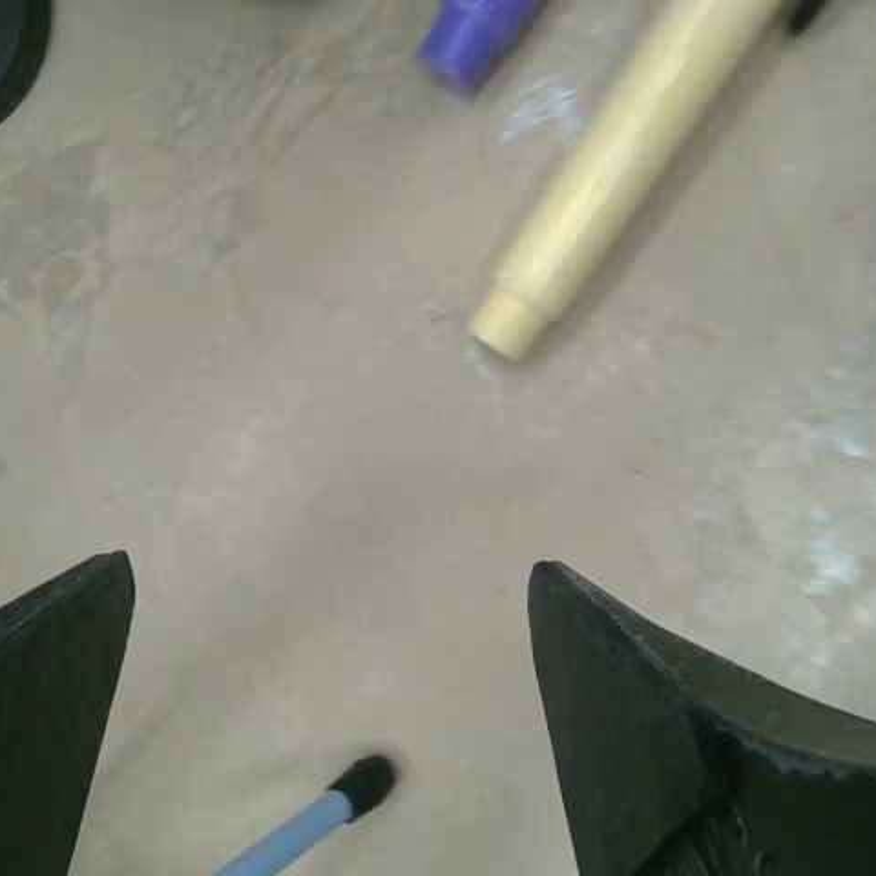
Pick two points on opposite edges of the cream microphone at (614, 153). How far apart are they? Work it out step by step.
Physical size ≈ 3.1 cm
Opposite edges: (586, 132), (656, 185)
Size in the image = √((656 − 586)² + (185 − 132)²) = 88 px
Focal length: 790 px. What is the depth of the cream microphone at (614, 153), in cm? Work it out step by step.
Distance from the camera = focal length × physical size / size in the image = 790 × 3.1 / 88 = 27.8 cm
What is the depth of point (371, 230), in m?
0.33
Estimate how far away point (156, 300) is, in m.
0.35
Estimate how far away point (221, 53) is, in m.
0.34
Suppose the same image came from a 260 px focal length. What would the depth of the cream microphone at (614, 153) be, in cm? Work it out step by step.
Distance from the camera = focal length × physical size / size in the image = 260 × 3.1 / 88 = 9.2 cm
